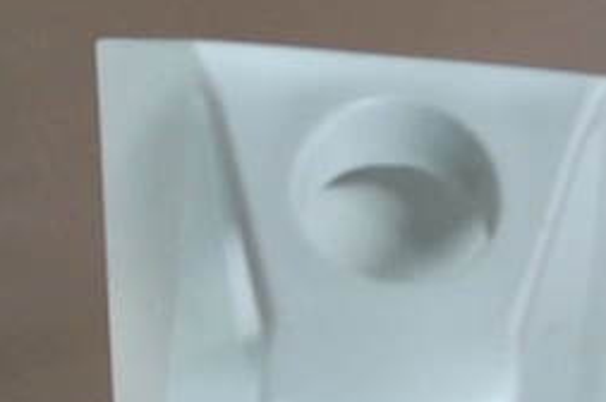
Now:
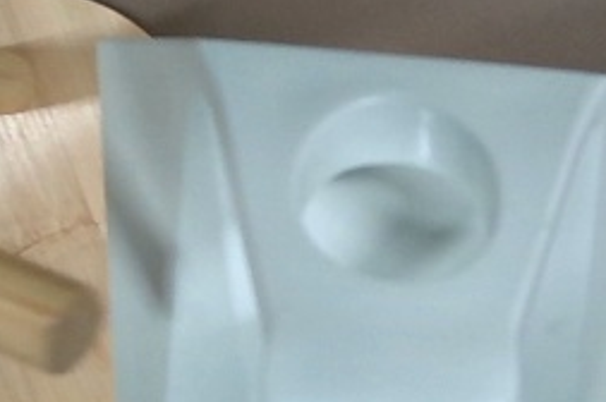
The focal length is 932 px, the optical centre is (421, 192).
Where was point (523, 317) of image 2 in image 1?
moved
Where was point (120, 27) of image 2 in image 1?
out of view
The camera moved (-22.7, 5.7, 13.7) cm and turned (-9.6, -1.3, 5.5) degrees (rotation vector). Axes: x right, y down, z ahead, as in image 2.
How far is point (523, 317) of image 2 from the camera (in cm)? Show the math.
In image 1: it moved, so can't triangulate
Depth ≈ 10.5 cm
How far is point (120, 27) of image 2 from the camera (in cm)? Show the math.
In image 1: out of view, so can't triangulate
Depth ≈ 34.9 cm
